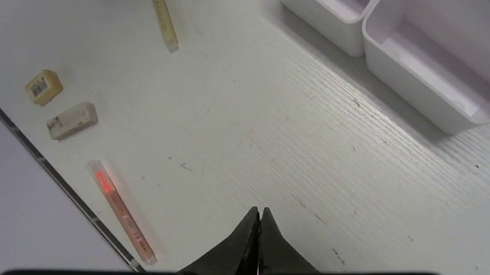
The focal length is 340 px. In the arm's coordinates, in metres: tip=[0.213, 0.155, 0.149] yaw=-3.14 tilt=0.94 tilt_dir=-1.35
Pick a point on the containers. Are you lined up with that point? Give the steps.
Containers: at (411, 36)
Going straight down, the gripper lands at: (312, 202)
Offset right in the picture ~ 0.077 m
Offset up in the picture ~ 0.130 m
Picture right, in the arm's axes = (cos(yaw), sin(yaw)) = (cos(-3.14), sin(-3.14)) = (-1.000, -0.002)
Picture up, in the arm's axes = (-sin(yaw), cos(yaw)) = (0.002, -1.000)
Move = offset right * picture right + offset up * picture up = 0.077 * (-1.000, -0.002) + 0.130 * (0.002, -1.000) = (-0.077, -0.130) m
Goal = tip + move = (0.213, 0.155) + (-0.077, -0.130) = (0.136, 0.025) m
Distance to move = sqrt((-0.077)**2 + (-0.130)**2) = 0.151 m
Lined up (within 0.02 m)? 0.151 >= 0.02, so no
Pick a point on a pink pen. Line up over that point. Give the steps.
Pink pen: at (120, 207)
Going straight down, the gripper lands at: (312, 202)
Offset right in the picture ~ -0.189 m
Offset up in the picture ~ -0.010 m
Picture right, in the arm's axes = (cos(yaw), sin(yaw)) = (cos(-3.14), sin(-3.14)) = (-1.000, -0.002)
Picture up, in the arm's axes = (-sin(yaw), cos(yaw)) = (0.002, -1.000)
Move = offset right * picture right + offset up * picture up = -0.189 * (-1.000, -0.002) + (-0.010) * (0.002, -1.000) = (0.189, 0.010) m
Goal = tip + move = (0.213, 0.155) + (0.189, 0.010) = (0.402, 0.165) m
Distance to move = sqrt(0.189**2 + 0.010**2) = 0.189 m
Lined up before moving (within 0.02 m)? 0.189 >= 0.02, so no
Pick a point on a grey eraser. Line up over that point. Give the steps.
Grey eraser: at (71, 120)
Going straight down, the gripper lands at: (312, 202)
Offset right in the picture ~ -0.244 m
Offset up in the picture ~ 0.077 m
Picture right, in the arm's axes = (cos(yaw), sin(yaw)) = (cos(-3.14), sin(-3.14)) = (-1.000, -0.002)
Picture up, in the arm's axes = (-sin(yaw), cos(yaw)) = (0.002, -1.000)
Move = offset right * picture right + offset up * picture up = -0.244 * (-1.000, -0.002) + 0.077 * (0.002, -1.000) = (0.244, -0.077) m
Goal = tip + move = (0.213, 0.155) + (0.244, -0.077) = (0.457, 0.078) m
Distance to move = sqrt(0.244**2 + (-0.077)**2) = 0.256 m
Lined up before moving (within 0.02 m)? 0.256 >= 0.02, so no
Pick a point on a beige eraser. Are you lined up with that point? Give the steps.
Beige eraser: at (43, 86)
Going straight down, the gripper lands at: (312, 202)
Offset right in the picture ~ -0.280 m
Offset up in the picture ~ 0.114 m
Picture right, in the arm's axes = (cos(yaw), sin(yaw)) = (cos(-3.14), sin(-3.14)) = (-1.000, -0.002)
Picture up, in the arm's axes = (-sin(yaw), cos(yaw)) = (0.002, -1.000)
Move = offset right * picture right + offset up * picture up = -0.280 * (-1.000, -0.002) + 0.114 * (0.002, -1.000) = (0.280, -0.113) m
Goal = tip + move = (0.213, 0.155) + (0.280, -0.113) = (0.493, 0.042) m
Distance to move = sqrt(0.280**2 + (-0.113)**2) = 0.302 m
Lined up (within 0.02 m)? 0.302 >= 0.02, so no
